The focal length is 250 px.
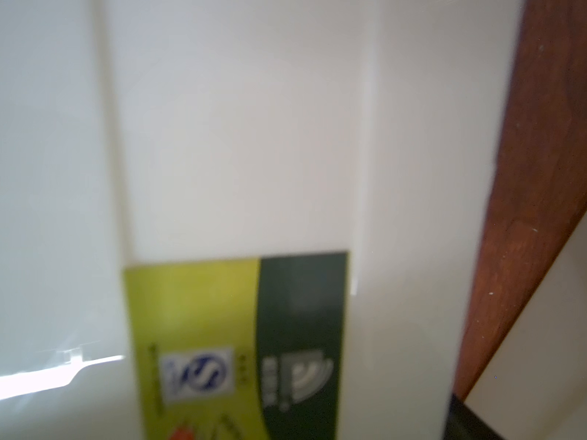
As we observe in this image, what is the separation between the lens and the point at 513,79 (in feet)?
0.467

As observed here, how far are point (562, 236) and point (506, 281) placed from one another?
0.036m

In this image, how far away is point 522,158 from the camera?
147mm

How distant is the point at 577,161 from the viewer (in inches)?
5.59

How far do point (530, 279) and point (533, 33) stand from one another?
12.9 cm

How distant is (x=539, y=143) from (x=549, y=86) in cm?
2.9

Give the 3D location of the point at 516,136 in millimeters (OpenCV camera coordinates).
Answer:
(127, -45, 146)

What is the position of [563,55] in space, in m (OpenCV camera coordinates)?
(0.145, -0.083, 0.137)

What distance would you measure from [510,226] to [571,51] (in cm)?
9.0

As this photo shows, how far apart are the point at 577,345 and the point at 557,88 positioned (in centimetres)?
14.0

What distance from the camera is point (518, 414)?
166 millimetres

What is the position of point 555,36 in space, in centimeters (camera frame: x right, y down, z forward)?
(14.0, -9.2, 13.7)

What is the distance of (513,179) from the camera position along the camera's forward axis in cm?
14.9

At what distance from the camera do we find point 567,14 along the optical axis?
0.134 m

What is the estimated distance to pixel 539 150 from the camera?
0.145 metres

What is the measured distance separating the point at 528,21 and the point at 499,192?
0.086 meters

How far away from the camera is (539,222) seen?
149 mm

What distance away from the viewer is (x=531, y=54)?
0.458 feet
